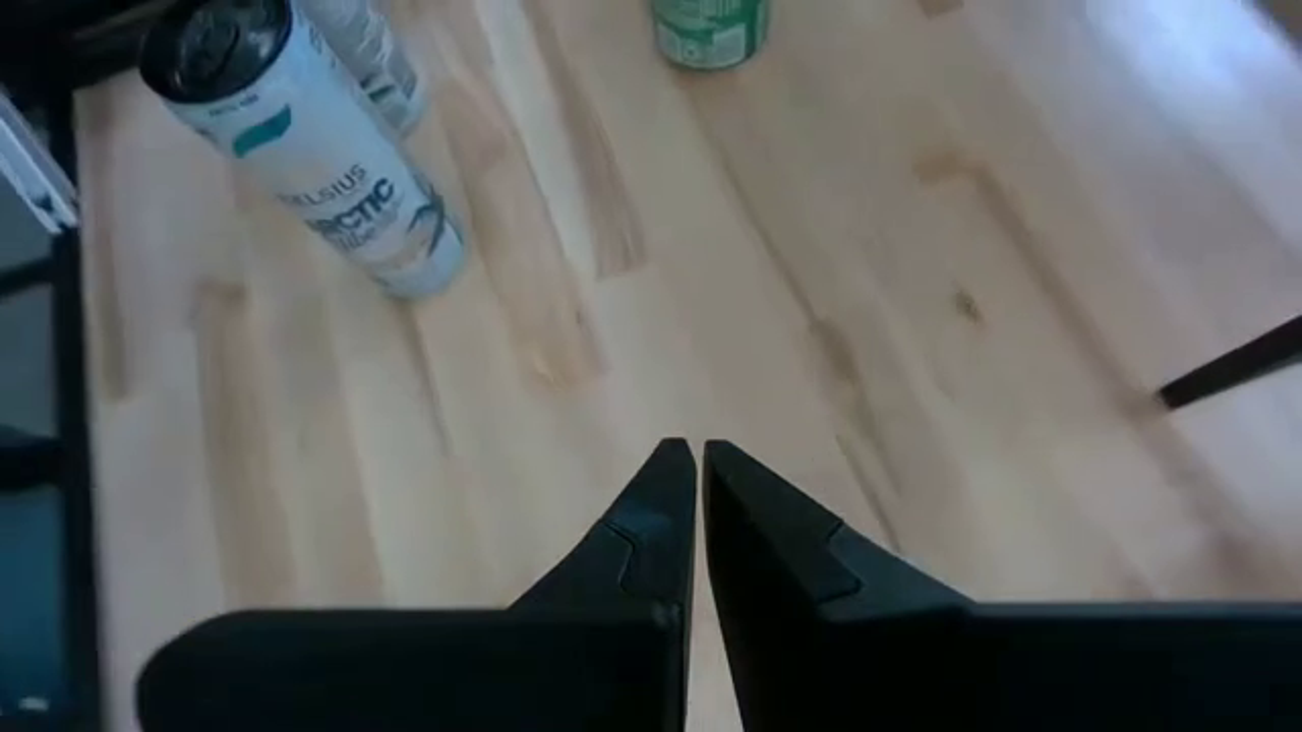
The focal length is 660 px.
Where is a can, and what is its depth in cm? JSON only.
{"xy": [247, 74], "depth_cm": 21.4}
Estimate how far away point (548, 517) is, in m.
0.31
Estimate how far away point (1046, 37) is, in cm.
35.8
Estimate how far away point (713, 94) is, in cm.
37.5
